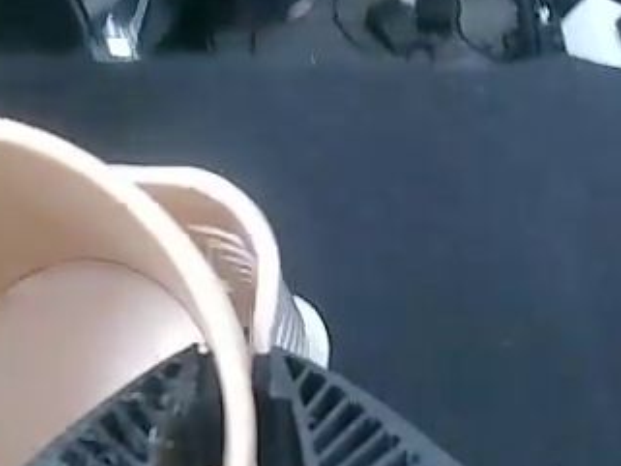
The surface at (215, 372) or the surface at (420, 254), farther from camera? The surface at (420, 254)
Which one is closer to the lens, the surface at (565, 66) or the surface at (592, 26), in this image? The surface at (565, 66)
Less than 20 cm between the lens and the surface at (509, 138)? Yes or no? No
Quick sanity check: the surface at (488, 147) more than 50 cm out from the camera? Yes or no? No
